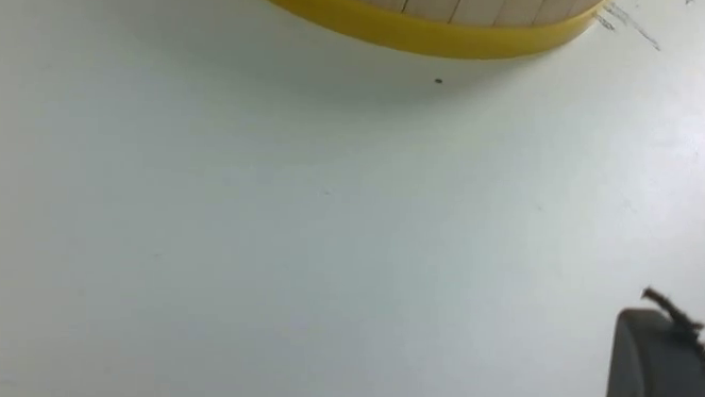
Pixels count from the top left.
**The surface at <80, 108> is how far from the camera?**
29.4 centimeters

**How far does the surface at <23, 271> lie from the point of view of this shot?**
25.5 centimeters

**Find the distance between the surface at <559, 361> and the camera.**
28.7 centimeters

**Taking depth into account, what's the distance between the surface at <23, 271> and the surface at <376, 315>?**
9.7 centimeters

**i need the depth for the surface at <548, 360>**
28.7 centimeters

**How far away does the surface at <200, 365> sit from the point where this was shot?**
25.3 centimeters

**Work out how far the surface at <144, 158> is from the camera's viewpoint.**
29.0 centimeters

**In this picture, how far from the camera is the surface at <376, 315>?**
27.9 centimeters

